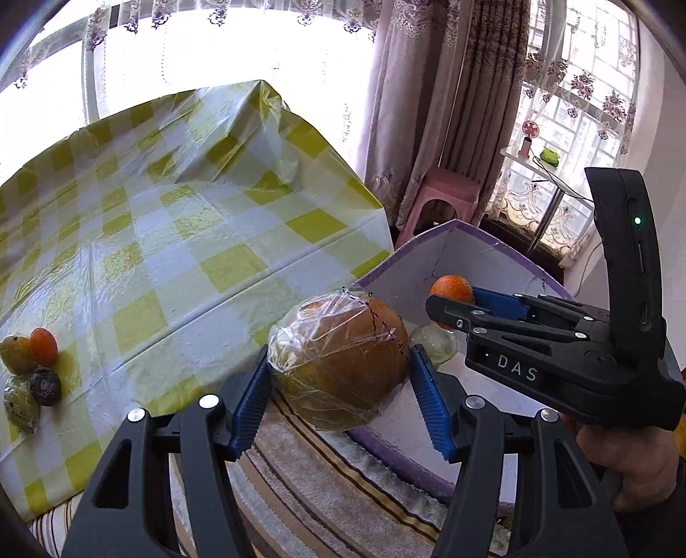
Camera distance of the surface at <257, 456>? about 14.3 centimeters
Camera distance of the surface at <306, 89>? about 72.9 centimeters
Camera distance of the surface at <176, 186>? about 37.1 centimeters
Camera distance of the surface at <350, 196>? about 34.5 centimeters
